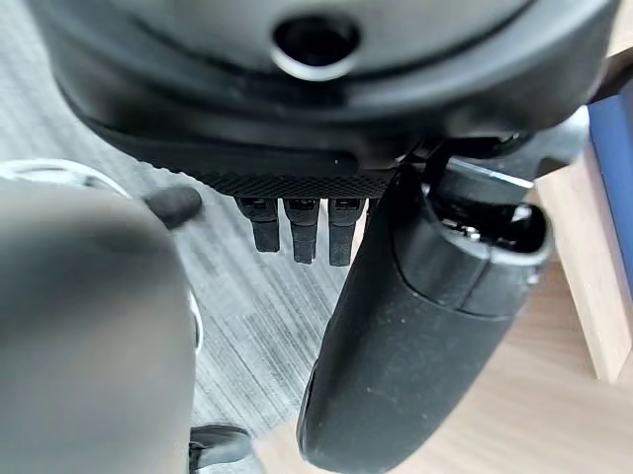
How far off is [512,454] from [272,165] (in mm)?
480

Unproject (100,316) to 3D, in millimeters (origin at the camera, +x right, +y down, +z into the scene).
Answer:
(-102, 30, 134)

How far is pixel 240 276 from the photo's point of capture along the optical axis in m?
0.61

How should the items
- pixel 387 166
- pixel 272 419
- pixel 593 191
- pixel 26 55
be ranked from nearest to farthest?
pixel 387 166 < pixel 593 191 < pixel 26 55 < pixel 272 419

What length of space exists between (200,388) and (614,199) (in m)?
0.71

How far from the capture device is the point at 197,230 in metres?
0.57

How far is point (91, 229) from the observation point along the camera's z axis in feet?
0.35

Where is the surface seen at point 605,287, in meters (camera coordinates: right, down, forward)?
(0.344, 0.047, 0.376)

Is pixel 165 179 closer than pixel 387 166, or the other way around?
pixel 387 166

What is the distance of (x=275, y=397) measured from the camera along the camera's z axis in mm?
651

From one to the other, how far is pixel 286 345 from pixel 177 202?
0.37 m

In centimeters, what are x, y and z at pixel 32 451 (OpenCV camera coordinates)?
(-10.7, 7.2, 10.5)

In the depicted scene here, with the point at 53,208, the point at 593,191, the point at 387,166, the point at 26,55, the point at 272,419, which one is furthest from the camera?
the point at 272,419

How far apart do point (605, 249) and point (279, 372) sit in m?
0.60

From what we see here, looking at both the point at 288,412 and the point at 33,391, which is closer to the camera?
the point at 33,391

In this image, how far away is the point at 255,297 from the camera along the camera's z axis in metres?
0.63

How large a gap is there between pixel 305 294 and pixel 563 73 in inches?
26.06

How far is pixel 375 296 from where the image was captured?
0.197 feet

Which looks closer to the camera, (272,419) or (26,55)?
(26,55)

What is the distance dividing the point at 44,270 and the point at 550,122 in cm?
13.0

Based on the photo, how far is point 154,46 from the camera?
4.1cm

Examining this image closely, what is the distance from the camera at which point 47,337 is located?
0.11 metres

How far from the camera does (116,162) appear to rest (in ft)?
1.65
